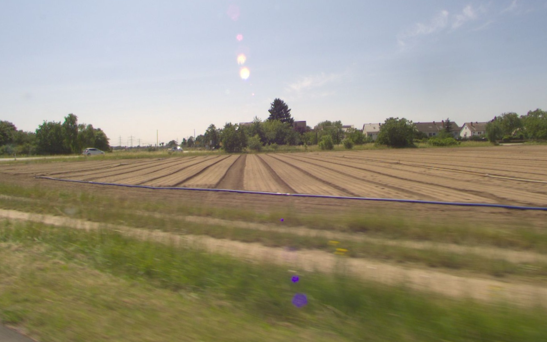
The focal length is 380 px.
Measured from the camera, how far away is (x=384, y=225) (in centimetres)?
762

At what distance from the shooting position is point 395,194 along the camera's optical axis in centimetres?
1323

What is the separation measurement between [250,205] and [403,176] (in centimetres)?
1238

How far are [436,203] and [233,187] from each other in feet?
27.9

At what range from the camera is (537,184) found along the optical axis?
15343 mm

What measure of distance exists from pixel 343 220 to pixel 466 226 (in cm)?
226

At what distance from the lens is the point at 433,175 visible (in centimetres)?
2083

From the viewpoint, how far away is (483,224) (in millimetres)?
8072

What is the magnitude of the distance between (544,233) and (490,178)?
1335cm

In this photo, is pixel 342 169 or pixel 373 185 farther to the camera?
pixel 342 169

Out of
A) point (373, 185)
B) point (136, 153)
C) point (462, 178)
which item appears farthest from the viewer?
point (136, 153)

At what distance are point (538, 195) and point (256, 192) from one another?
911cm

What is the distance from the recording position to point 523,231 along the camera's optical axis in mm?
6539

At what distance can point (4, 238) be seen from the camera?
697 cm

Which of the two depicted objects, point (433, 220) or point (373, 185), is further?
point (373, 185)

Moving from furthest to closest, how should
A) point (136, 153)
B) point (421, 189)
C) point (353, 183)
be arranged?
point (136, 153) → point (353, 183) → point (421, 189)

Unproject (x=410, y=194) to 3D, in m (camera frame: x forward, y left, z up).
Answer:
(13.95, -4.92, -0.79)

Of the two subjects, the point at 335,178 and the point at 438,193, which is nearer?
the point at 438,193

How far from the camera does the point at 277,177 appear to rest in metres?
22.9

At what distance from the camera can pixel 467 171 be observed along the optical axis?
22.7 meters

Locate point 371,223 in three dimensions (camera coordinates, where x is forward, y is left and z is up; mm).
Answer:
(7729, -1938, -1003)

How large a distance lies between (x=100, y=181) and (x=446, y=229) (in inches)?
691

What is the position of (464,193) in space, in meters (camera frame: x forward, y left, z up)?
(13.06, -6.39, -0.71)
